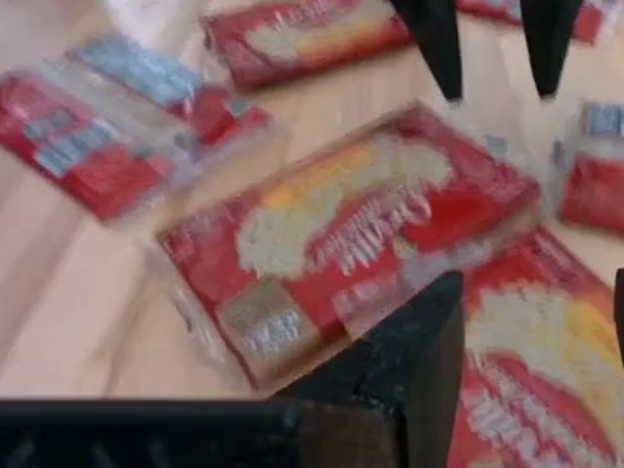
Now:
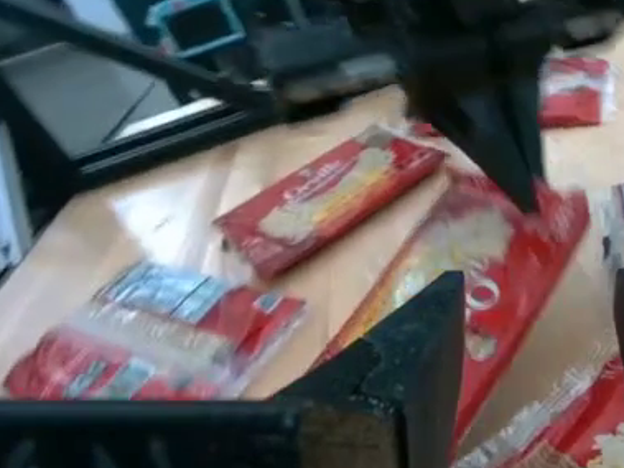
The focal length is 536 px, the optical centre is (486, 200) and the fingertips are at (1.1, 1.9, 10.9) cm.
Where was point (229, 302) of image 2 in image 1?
[200, 96]
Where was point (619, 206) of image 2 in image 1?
[581, 122]
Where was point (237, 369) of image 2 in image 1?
[197, 156]
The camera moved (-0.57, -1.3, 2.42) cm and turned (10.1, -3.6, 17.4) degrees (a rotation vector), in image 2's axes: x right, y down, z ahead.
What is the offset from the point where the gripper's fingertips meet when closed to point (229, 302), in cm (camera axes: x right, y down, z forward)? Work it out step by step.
In image 1: (200, 96)
Lens distortion: small
With the camera's turn undone = (200, 96) rotated by (-10.1, 3.6, -17.4) degrees = (239, 274)
Shift in y = 274 - 302 = -28 px
Pixels from centre = 274 - 200 = 74 px
Depth = (focal length × move down - pixels from centre × move ahead) / shift = (536 × (-1.3) - 74 × 2.42) / (-28) = (-696.8 - 179.08) / (-28) = -875.88 / (-28) = 31.3 cm
Right of the camera = (x - centre x) × depth / focal length = (229 - 486) × 31.3 / 536 = -15.0 cm
Down from the camera = (y - centre y) × depth / focal length = (302 - 200) × 31.3 / 536 = 6.0 cm
From the fingertips = (right, down, depth) - fingertips = (-15.0, 6.0, 31.3) - (1.1, 1.9, 10.9) = (-16.1, 4.1, 20.4) cm
Would the fingertips close on that exact spot? no
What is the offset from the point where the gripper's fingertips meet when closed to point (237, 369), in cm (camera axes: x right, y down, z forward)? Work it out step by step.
In image 1: (197, 156)
Lens distortion: small
With the camera's turn undone = (197, 156) rotated by (-10.1, 3.6, -17.4) degrees = (249, 331)
Shift in y = 331 - 369 = -38 px
Pixels from centre = 331 - 200 = 131 px
Depth = (focal length × move down - pixels from centre × move ahead) / shift = (536 × (-1.3) - 131 × 2.42) / (-38) = (-696.8 - 317.02) / (-38) = -1013.82 / (-38) = 26.7 cm
Right of the camera = (x - centre x) × depth / focal length = (237 - 486) × 26.7 / 536 = -12.4 cm
Down from the camera = (y - centre y) × depth / focal length = (369 - 200) × 26.7 / 536 = 8.4 cm
From the fingertips = (right, down, depth) - fingertips = (-12.4, 8.4, 26.7) - (1.1, 1.9, 10.9) = (-13.5, 6.5, 15.8) cm
Would the fingertips close on that exact spot? no
